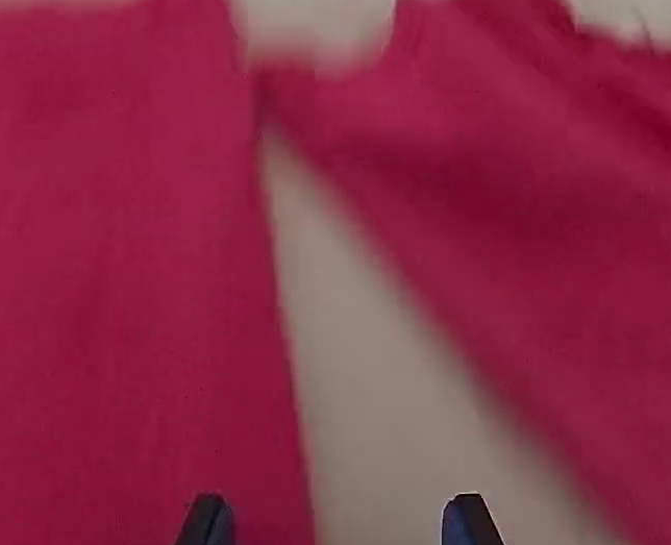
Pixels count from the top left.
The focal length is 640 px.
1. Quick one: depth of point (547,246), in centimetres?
The depth is 17.2 centimetres.
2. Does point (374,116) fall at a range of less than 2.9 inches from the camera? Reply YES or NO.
NO
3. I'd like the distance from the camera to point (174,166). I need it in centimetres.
Around 15.4 centimetres.
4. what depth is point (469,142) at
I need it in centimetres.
Estimated at 17.2 centimetres.
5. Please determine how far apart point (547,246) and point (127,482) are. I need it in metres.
approx 0.125 metres
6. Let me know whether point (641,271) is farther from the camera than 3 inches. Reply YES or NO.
YES
